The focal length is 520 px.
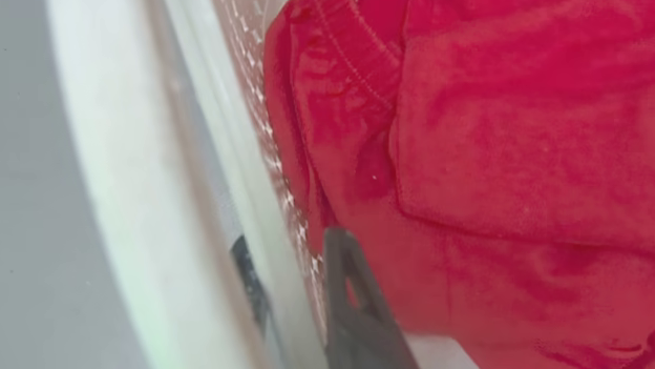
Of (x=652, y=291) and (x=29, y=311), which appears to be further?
(x=29, y=311)

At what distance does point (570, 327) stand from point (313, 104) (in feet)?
0.441

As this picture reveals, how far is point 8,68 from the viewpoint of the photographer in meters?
0.412

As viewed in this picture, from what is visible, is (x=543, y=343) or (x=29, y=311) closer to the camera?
(x=543, y=343)

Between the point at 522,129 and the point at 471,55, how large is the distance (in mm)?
34

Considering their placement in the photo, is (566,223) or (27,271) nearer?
(566,223)

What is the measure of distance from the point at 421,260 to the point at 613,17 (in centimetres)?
11.7

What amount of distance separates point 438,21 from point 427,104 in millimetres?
41

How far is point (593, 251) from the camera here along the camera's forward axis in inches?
7.63

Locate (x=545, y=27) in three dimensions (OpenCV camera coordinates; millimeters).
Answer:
(83, -59, 200)

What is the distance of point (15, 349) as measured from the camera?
0.371m

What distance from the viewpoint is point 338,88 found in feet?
0.717

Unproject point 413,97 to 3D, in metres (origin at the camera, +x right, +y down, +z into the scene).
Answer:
(0.033, -0.033, 0.200)

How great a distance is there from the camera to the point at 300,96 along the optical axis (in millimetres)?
221

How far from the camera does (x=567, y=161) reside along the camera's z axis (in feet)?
0.619

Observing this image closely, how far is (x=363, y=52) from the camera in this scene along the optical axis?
21.4 cm

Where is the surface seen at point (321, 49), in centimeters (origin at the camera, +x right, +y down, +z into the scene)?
(-0.2, -5.7, 22.0)

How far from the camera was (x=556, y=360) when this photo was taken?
202 millimetres

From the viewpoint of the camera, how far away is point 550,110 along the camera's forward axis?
19.4 cm

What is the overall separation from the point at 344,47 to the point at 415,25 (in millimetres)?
30

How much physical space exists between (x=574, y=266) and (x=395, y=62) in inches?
4.10
